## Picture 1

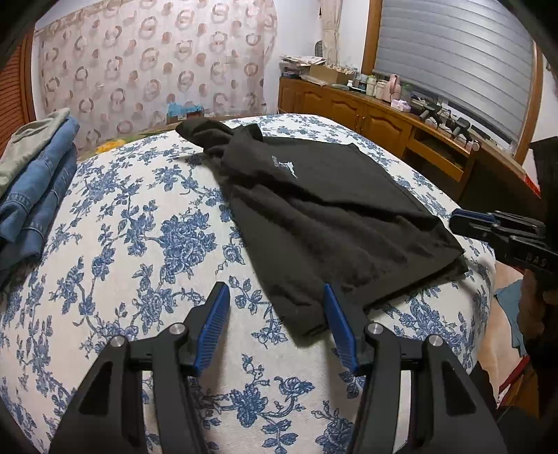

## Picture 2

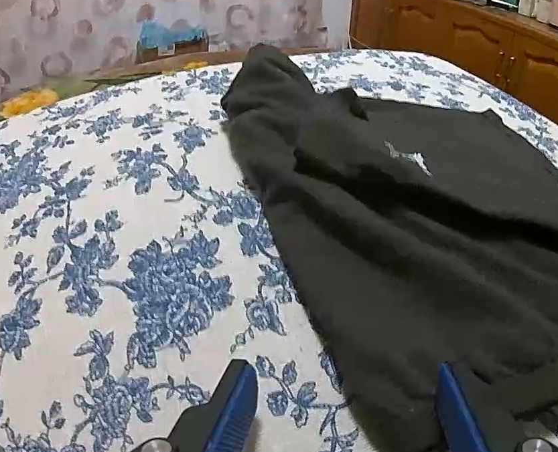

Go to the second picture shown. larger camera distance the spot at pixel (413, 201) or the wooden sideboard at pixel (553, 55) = The wooden sideboard at pixel (553, 55)
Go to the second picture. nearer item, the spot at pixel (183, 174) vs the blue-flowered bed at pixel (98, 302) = The blue-flowered bed at pixel (98, 302)
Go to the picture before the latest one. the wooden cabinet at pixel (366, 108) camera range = 45.9 inches
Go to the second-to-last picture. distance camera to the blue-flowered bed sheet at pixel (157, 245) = 5.9 inches
